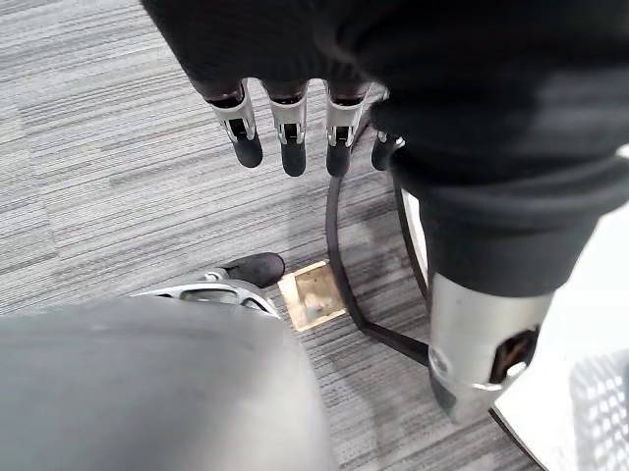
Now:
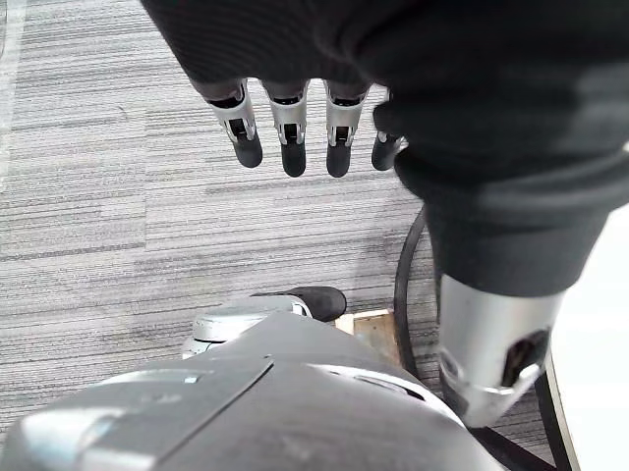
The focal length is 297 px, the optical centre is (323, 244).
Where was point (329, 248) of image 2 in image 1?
[257, 215]
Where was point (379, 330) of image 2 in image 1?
[320, 281]
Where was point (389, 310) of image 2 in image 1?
[326, 261]
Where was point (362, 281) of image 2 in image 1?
[296, 239]
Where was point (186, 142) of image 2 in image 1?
[73, 134]
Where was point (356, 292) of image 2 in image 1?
[292, 252]
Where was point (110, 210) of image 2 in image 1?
[8, 225]
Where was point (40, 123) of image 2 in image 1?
out of view
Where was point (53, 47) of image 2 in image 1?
out of view
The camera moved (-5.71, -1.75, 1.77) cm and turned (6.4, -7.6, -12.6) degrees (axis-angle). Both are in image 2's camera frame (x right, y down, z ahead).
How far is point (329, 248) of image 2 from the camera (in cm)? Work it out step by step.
Same point in image 1: (257, 215)
Lens distortion: small
Corrected for the turn = (257, 215) rotated by (-6.4, 7.6, 12.6) degrees = (301, 239)
Parallax in x = 301 − 329 = -28 px
Pixels from centre = 301 − 323 = -22 px
Depth = (focal length × move right − pixels from centre × move ahead) / parallax = (297 × (-5.71) − (-22) × 1.77) / (-28) = (-1695.87 − (-38.94)) / (-28) = -1656.93 / (-28) = 59.2 cm
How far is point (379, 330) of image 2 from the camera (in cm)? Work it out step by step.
Same point in image 1: (320, 281)
Lens distortion: small
Corrected for the turn = (320, 281) rotated by (-6.4, 7.6, 12.6) degrees = (348, 318)
Parallax in x = 348 − 379 = -31 px
Pixels from centre = 348 − 323 = 25 px
Depth = (focal length × move right − pixels from centre × move ahead) / parallax = (297 × (-5.71) − 25 × 1.77) / (-31) = (-1695.87 − 44.25) / (-31) = -1740.12 / (-31) = 56.1 cm
